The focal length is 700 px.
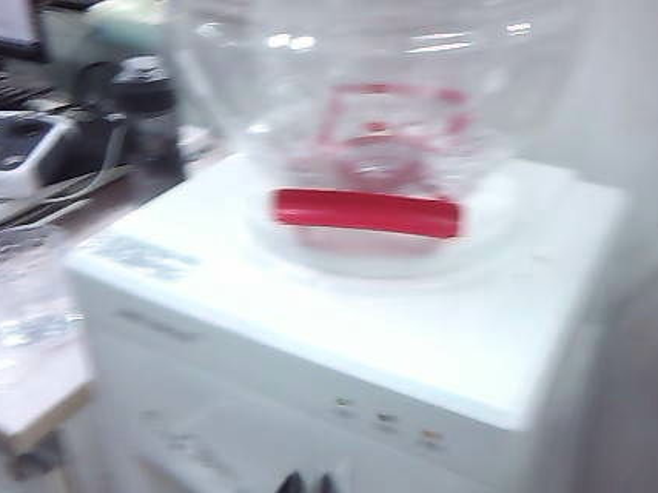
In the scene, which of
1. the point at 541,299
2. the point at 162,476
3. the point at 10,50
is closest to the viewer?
the point at 541,299

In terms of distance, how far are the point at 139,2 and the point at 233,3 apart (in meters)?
0.96

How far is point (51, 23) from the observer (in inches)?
45.56

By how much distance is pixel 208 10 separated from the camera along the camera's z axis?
0.35 m

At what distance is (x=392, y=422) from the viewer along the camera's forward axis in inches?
14.10

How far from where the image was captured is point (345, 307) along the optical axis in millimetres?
397

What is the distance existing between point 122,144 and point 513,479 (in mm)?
742

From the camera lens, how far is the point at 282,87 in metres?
0.35

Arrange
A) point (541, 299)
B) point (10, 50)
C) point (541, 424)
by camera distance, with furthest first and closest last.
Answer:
point (10, 50), point (541, 299), point (541, 424)

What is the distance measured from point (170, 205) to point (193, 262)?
0.08 m

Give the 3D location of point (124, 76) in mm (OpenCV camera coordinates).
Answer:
(-238, -198, 822)

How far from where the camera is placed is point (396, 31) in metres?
0.32

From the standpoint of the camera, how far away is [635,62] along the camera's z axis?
0.51 m

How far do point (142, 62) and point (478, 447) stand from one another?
65.7cm

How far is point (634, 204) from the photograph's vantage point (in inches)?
21.90

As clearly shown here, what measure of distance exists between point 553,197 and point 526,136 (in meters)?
0.13

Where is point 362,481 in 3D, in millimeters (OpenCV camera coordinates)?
(19, 127, 388)

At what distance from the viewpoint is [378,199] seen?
387 mm

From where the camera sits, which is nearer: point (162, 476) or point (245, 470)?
point (245, 470)

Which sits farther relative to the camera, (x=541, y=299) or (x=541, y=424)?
(x=541, y=299)

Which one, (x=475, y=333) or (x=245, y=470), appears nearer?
(x=475, y=333)

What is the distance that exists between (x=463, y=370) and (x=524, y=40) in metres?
0.17

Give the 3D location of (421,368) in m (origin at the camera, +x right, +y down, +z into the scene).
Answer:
(0.047, 0.061, 0.354)
